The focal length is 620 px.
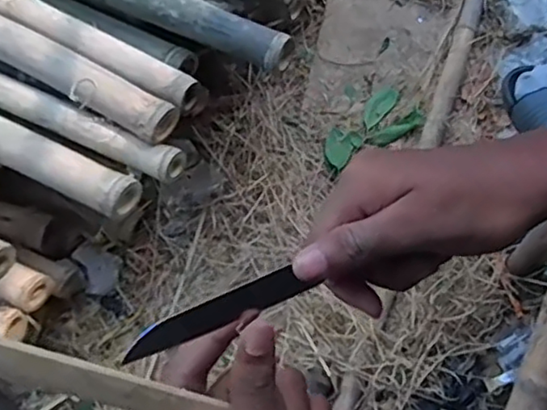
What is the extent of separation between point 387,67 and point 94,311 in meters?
0.852

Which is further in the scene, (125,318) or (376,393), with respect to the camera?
(125,318)

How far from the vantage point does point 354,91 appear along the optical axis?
1.461 metres

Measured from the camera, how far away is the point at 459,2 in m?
1.449

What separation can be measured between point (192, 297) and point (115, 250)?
200 millimetres

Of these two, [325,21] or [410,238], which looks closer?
[410,238]

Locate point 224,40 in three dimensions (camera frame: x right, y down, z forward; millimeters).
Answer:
(-87, -300, 1146)

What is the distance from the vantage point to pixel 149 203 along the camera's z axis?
149.1cm

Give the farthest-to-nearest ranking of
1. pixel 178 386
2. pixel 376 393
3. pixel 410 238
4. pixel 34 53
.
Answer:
pixel 376 393
pixel 34 53
pixel 178 386
pixel 410 238

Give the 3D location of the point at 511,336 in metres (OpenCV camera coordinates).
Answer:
(0.502, 0.280, 1.283)

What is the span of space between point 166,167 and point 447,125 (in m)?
0.637

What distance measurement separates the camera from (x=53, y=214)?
4.760 feet

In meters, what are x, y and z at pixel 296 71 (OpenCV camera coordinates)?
(0.057, -0.322, 1.494)

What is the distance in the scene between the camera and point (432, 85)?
55.41 inches

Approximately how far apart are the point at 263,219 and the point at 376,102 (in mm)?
376

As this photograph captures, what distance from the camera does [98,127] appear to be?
1126 millimetres

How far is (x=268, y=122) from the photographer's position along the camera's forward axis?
1463 mm

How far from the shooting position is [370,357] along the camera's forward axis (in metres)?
1.280

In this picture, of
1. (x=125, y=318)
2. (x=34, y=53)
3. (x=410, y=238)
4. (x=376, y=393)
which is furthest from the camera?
(x=125, y=318)

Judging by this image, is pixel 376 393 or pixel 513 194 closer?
pixel 513 194

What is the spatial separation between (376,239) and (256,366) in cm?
7.6

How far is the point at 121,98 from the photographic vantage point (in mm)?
1091

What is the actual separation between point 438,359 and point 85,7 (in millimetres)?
1016
